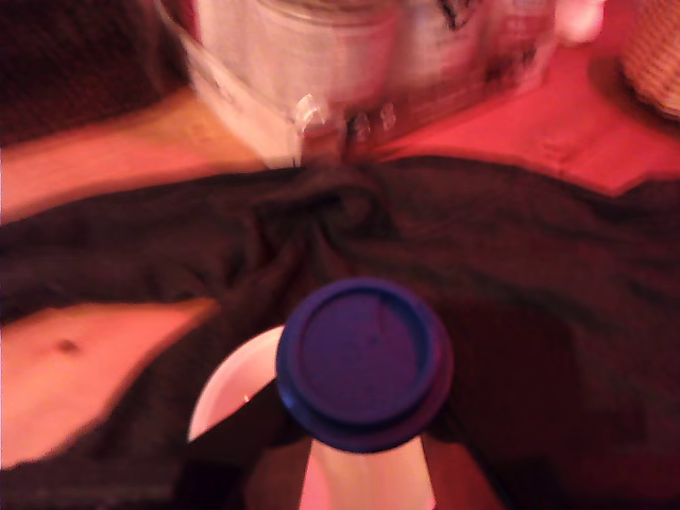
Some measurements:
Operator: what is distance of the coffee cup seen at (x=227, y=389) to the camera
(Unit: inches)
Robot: 6.5
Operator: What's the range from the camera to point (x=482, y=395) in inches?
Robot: 10.2
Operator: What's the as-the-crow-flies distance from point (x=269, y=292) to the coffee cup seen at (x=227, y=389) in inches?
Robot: 3.7
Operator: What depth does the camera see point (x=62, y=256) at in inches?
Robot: 10.1
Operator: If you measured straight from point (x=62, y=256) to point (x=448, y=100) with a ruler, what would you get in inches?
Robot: 11.9
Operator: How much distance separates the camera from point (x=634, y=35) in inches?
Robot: 18.7
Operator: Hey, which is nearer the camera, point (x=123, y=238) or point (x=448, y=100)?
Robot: point (x=123, y=238)
